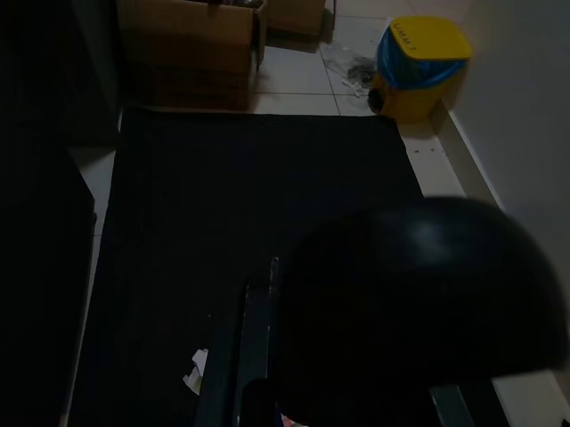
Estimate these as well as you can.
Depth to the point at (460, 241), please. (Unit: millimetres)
66 mm
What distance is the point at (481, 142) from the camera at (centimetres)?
102.0 cm
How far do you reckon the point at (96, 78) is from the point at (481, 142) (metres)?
1.008 m
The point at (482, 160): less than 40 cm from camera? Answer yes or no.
no
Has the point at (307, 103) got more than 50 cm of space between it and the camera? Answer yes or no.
yes
